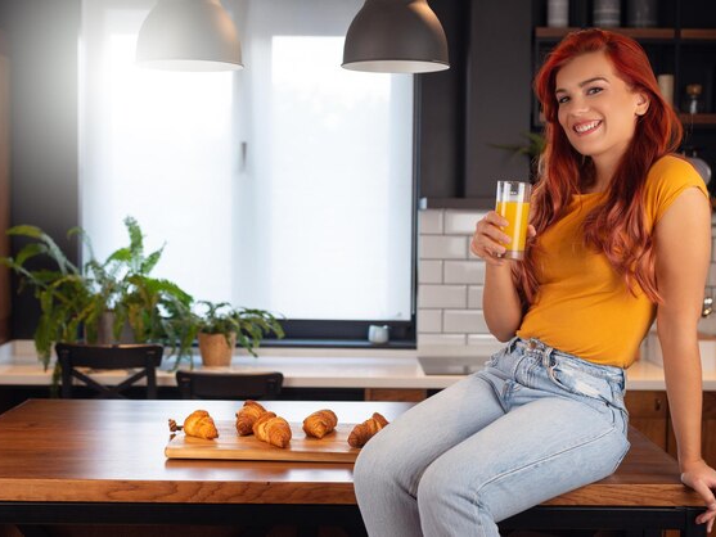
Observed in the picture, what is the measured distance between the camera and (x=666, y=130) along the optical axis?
91.2 inches

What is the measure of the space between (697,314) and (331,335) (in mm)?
3112

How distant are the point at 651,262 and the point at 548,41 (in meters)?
2.82

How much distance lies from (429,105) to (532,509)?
312 cm

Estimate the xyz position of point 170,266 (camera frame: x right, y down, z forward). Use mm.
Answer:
(-876, -9, 5124)

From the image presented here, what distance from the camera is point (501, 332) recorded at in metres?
2.51

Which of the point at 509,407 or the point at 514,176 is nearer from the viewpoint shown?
the point at 509,407

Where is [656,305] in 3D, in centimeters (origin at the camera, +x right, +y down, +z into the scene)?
(63, 8, 230)

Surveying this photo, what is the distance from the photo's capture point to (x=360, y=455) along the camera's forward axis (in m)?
2.19

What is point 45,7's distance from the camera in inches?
197

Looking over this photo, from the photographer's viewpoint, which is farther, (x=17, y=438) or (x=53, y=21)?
(x=53, y=21)

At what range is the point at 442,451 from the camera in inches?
85.9

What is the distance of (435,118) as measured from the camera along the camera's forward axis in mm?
5064

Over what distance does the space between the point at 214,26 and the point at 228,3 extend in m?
2.09

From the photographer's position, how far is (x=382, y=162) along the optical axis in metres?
5.13

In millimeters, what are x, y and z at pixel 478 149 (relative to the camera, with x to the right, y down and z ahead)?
(532, -523, 4824)

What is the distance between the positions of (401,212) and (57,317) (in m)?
1.64

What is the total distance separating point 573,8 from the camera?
16.2 feet

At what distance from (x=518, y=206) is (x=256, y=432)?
0.78 m

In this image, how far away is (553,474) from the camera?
211cm
